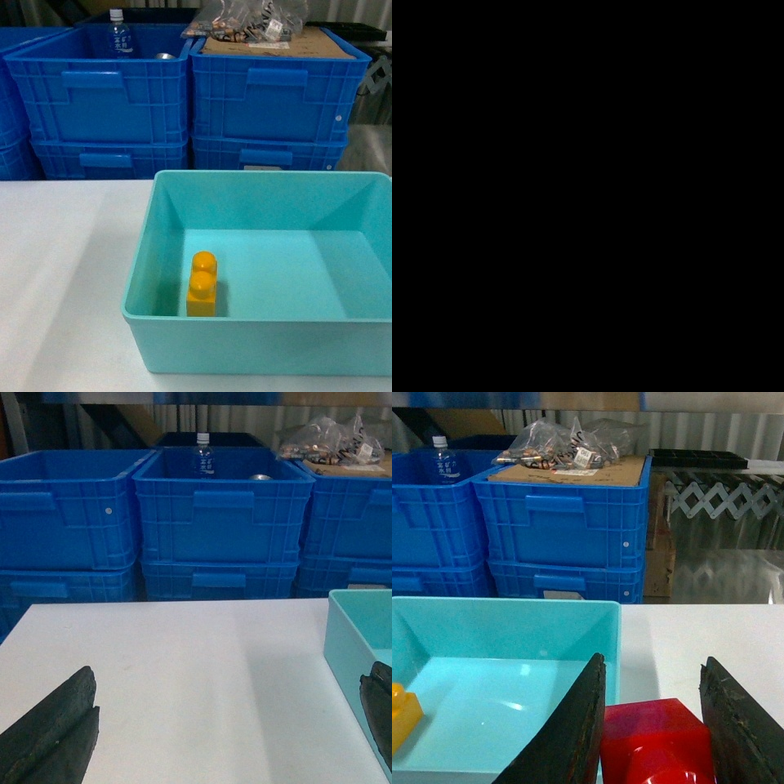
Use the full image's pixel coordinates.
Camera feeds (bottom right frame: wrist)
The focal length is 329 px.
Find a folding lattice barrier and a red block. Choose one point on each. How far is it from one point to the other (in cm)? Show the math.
Folding lattice barrier: pixel (736, 493), depth ≈ 145.4 cm
Red block: pixel (656, 742), depth ≈ 8.3 cm
Offset across the image ≈ 71.3 cm
Depth offset = 145.4 - 8.3 = 137.1 cm
Straight-line distance = √(offset across the image² + depth offset²) = √(71.3² + 137.1²) = 154.5 cm
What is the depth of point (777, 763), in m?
0.063
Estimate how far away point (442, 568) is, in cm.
62.8
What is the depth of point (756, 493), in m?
1.455
